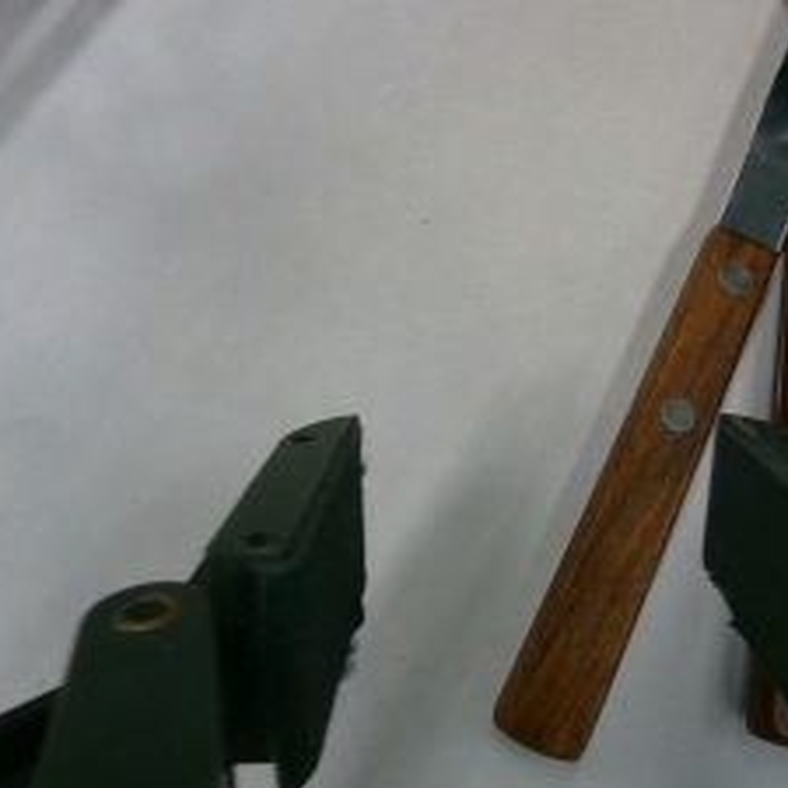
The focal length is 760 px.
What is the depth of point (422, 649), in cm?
13.5
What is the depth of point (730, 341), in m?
0.14
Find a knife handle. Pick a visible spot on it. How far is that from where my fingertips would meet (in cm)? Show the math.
Where the fingertips would meet: at (540, 471), depth ≈ 11.4 cm
Knife handle: at (562, 674), depth ≈ 13.0 cm
Forward = object depth − fingertip depth = 13.0 − 11.4 = 1.6 cm
Right of the fingertips ≈ 0.5 cm
Down from the fingertips ≈ 3.6 cm
Straight-line distance = √(forward² + right² + down²) = √(1.6² + 0.5² + 3.6²) = 4.0 cm
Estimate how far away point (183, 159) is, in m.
0.15
